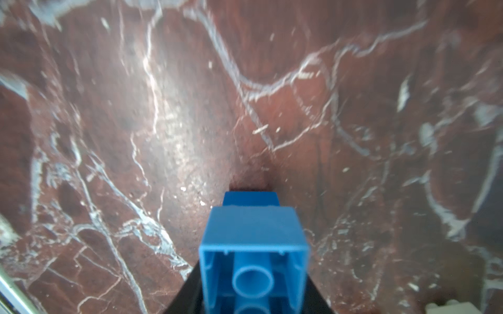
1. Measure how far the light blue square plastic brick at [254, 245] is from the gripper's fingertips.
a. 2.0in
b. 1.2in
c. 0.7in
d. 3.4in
a
